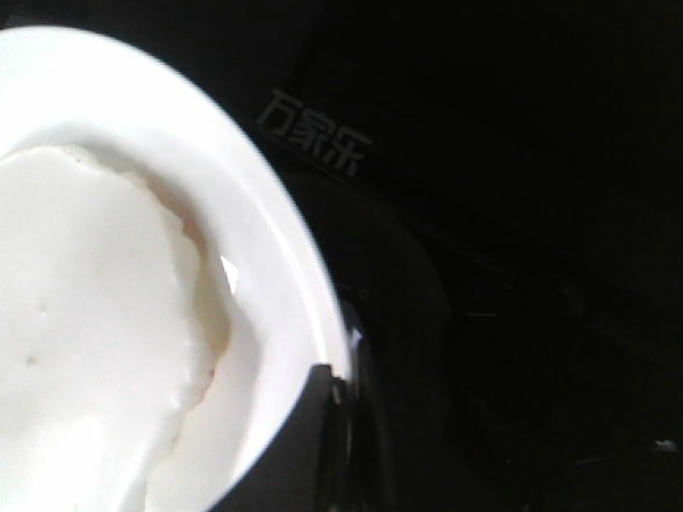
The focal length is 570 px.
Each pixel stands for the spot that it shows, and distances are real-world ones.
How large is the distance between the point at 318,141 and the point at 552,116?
0.079m

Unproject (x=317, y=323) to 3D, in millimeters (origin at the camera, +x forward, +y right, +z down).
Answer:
(118, -5, 14)

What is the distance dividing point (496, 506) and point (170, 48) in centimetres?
21.4

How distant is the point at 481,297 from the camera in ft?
0.615

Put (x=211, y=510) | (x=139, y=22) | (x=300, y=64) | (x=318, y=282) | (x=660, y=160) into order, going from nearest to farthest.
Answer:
(x=211, y=510)
(x=318, y=282)
(x=660, y=160)
(x=300, y=64)
(x=139, y=22)

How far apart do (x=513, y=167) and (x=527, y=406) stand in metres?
0.076

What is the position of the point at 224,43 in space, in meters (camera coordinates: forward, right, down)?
(0.222, -0.045, -0.082)

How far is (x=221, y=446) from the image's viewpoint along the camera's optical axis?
0.131 metres

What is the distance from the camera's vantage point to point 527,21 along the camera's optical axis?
189mm

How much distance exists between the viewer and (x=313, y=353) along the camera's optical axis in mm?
121

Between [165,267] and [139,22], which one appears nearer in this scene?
[165,267]

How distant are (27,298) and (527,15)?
0.560 ft

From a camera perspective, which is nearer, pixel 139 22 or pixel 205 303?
pixel 205 303

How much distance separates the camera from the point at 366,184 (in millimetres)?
201

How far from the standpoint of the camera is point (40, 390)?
13.3cm

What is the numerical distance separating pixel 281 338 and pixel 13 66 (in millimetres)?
93

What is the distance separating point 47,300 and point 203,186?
0.046 metres

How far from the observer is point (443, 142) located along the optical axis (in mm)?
194

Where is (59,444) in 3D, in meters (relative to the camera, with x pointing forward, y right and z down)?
(0.132, -0.064, 0.043)

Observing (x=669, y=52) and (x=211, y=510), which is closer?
(x=211, y=510)

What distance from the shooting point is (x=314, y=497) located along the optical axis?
0.069m

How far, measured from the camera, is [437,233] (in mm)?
192

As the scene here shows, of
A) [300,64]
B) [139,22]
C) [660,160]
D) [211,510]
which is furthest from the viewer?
[139,22]
